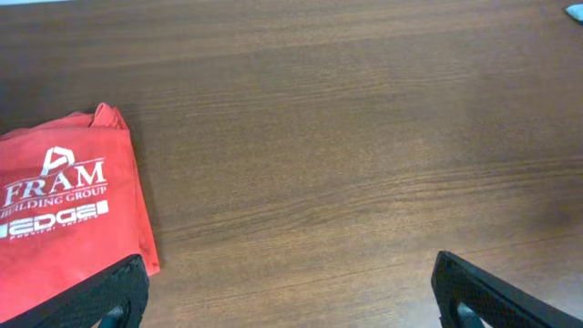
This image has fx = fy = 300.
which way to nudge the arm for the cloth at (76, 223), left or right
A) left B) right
A
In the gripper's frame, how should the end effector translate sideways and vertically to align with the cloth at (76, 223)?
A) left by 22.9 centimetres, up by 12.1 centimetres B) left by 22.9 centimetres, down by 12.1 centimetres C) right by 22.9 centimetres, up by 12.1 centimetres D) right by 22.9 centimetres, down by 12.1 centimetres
B
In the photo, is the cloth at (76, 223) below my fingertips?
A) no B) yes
A
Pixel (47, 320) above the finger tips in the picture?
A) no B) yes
A
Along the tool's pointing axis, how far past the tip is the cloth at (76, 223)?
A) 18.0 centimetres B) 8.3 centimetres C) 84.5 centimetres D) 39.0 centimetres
A
